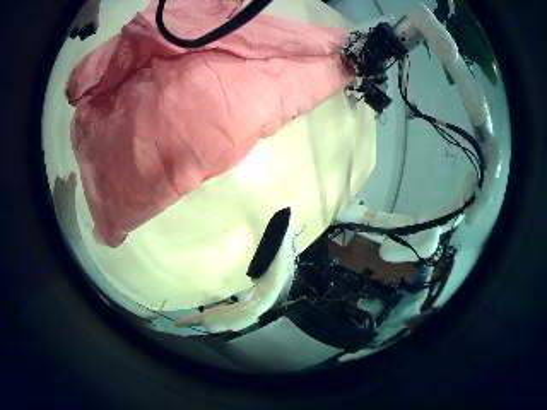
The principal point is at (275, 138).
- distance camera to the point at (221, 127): 129 millimetres
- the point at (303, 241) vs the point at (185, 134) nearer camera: the point at (185, 134)
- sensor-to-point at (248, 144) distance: 151 millimetres
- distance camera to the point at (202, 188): 153 millimetres
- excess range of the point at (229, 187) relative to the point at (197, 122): 60 millimetres
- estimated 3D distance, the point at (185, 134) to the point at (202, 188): 85 millimetres
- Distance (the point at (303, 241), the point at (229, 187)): 277 millimetres
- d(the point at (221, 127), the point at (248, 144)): 38 millimetres
